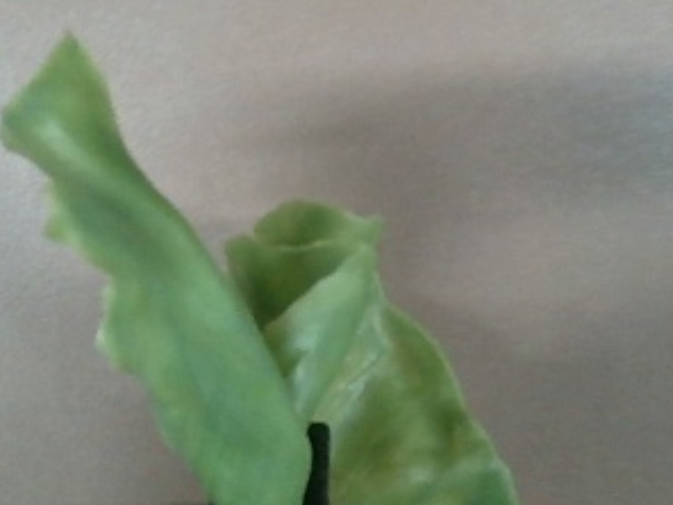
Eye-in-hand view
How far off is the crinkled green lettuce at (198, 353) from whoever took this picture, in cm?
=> I'd say 12.1 cm.
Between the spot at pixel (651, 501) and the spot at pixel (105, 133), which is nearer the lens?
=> Looks like the spot at pixel (105, 133).
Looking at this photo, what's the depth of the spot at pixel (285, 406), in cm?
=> 12.7 cm from the camera.
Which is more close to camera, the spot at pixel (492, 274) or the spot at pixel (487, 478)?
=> The spot at pixel (487, 478) is the nearer one.
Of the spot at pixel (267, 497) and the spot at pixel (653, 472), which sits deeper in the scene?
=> The spot at pixel (653, 472), I'd say.
